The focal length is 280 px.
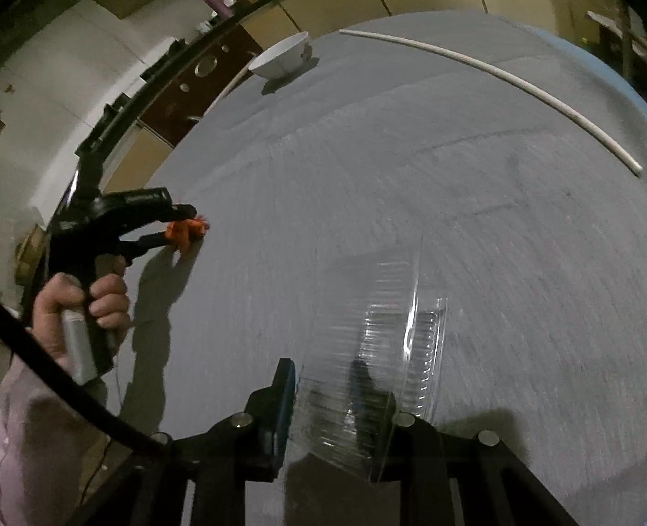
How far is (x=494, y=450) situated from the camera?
58mm

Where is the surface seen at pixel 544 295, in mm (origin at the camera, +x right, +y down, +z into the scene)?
(112, 13, 109)

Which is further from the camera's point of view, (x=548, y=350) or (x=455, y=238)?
(x=455, y=238)

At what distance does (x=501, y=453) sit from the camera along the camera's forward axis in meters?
0.06

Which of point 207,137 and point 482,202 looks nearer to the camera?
point 482,202

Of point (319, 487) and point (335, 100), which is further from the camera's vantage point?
point (335, 100)

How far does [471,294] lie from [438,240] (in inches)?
1.51

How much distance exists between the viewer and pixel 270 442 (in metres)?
0.07

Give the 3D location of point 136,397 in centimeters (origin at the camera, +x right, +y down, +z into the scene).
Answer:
(-21.7, 14.8, 24.4)

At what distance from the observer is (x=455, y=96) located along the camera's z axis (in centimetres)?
20.1

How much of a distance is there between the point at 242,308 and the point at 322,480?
139mm

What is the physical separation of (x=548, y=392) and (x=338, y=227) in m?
0.17

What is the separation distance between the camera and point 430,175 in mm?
177

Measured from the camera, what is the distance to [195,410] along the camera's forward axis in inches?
7.51

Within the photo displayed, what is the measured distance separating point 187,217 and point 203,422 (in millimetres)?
220

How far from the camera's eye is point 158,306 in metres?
0.29

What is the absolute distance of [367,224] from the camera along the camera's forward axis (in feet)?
0.61
